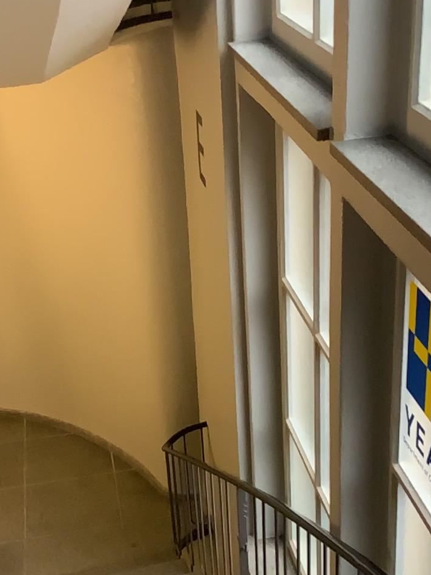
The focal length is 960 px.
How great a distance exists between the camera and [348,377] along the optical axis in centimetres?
331

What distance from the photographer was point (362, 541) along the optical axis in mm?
3541

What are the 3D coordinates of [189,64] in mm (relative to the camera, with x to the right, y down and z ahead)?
(-132, -1146, 5059)

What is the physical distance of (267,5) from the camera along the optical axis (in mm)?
4353

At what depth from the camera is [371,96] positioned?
9.43 feet

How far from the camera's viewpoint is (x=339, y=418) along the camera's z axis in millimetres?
3404

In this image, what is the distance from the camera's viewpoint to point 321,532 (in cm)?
355

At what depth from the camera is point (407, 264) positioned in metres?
2.40

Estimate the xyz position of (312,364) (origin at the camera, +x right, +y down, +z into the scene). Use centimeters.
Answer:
(34, 27, 339)

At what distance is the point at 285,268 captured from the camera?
4.34m

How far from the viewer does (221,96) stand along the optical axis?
16.1ft
